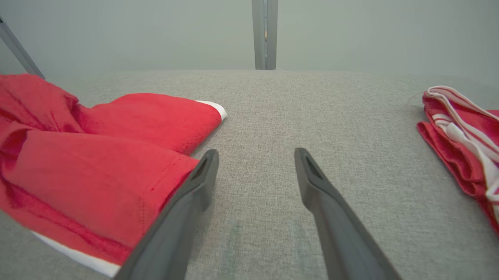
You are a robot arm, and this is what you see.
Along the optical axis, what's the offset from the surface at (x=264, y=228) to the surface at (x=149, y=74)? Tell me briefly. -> About 9.7 in further away.
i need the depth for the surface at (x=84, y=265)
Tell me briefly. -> Roughly 5.3 in from the viewpoint.
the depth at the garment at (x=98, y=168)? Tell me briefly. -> About 5.5 in from the camera.
